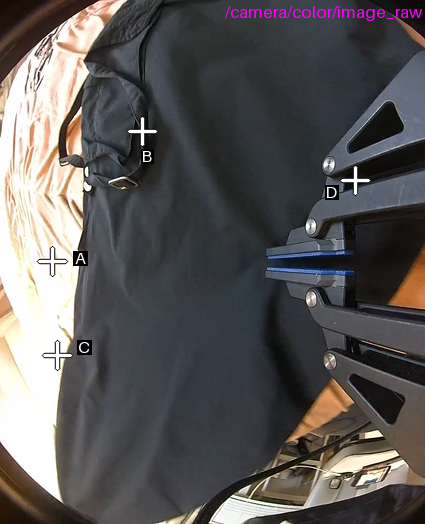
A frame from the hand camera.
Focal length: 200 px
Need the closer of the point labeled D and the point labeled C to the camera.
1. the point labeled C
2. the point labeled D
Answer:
2
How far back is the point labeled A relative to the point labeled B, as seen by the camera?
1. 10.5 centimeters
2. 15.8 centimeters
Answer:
2
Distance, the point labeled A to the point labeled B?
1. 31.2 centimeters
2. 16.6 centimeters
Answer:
1
